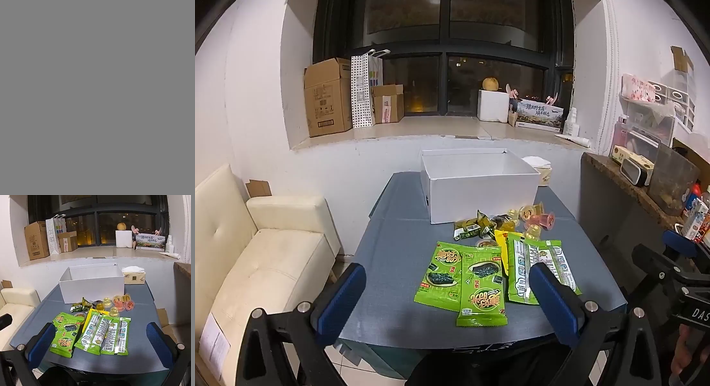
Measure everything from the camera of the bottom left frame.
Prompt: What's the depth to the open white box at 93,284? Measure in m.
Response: 0.461 m

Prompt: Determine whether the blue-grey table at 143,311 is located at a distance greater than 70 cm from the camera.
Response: No

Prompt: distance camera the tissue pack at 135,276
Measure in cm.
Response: 58.7 cm

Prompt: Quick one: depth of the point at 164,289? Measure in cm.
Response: 75.7 cm

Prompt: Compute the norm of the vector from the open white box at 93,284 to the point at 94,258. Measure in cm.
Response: 34.7 cm

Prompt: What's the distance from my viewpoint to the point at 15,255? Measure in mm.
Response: 822 mm

